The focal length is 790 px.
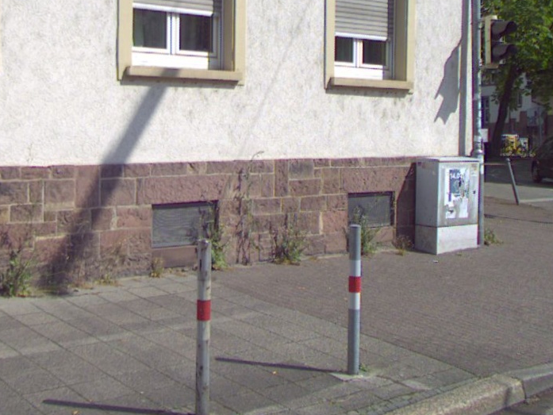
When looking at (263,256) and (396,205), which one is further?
(396,205)

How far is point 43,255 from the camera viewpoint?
6.59 m

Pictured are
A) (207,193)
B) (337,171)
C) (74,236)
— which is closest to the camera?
(74,236)

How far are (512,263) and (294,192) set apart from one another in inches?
103

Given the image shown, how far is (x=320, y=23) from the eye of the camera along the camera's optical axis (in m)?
8.72

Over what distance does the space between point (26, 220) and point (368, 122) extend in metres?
4.40

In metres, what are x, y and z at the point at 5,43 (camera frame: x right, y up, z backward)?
(-2.25, 1.31, -6.24)

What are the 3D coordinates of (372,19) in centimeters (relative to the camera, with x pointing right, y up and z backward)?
(112, 215, -948)

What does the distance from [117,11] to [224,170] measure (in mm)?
1871

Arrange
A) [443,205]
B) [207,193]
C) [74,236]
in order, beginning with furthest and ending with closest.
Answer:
[443,205] → [207,193] → [74,236]

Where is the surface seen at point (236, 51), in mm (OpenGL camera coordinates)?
(-405, 1523, -7968)

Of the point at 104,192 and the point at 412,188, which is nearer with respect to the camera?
the point at 104,192

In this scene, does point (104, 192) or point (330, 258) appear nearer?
point (104, 192)

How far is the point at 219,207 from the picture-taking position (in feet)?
25.8

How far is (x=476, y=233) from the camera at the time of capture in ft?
33.4

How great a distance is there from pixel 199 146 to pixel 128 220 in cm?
106

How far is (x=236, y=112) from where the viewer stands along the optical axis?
8009mm

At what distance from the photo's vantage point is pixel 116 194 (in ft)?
23.1

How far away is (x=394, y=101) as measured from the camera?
964cm

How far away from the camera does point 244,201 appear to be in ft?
26.5

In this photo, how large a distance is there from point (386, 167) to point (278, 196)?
5.64ft

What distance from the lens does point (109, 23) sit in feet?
22.6

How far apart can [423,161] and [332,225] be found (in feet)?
5.25
